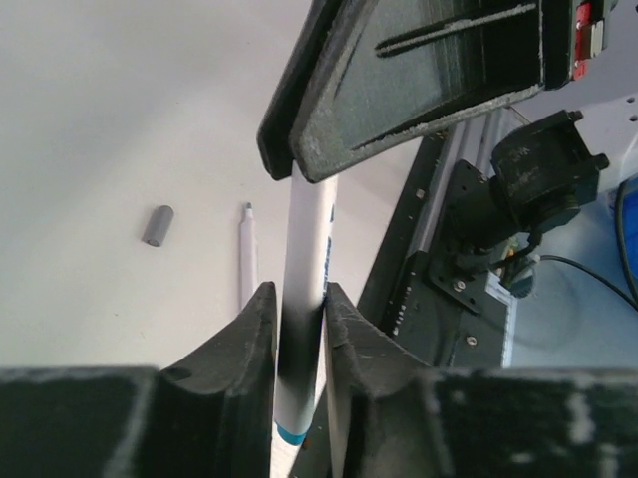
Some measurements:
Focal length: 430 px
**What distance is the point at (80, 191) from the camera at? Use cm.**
about 29.9cm

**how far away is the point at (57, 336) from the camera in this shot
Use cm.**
about 25.3cm

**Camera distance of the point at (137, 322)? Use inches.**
about 11.0in

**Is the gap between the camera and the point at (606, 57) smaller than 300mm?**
no

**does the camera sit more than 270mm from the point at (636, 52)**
yes

